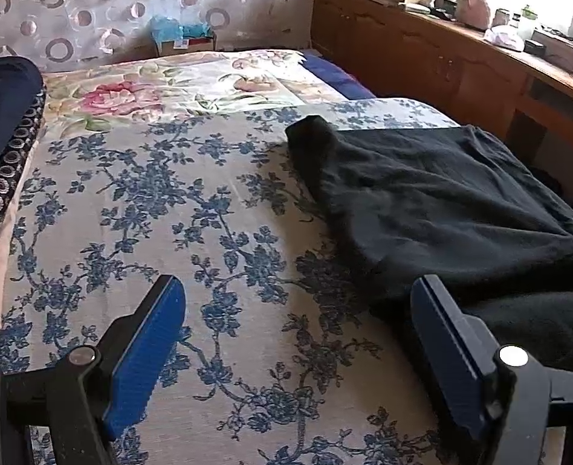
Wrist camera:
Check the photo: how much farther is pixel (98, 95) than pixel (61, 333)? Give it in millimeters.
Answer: 820
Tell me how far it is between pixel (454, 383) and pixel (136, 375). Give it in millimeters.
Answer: 75
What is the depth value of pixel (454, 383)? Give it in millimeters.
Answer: 77
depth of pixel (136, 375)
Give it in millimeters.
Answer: 81
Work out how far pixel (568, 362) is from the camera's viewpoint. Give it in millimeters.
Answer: 174
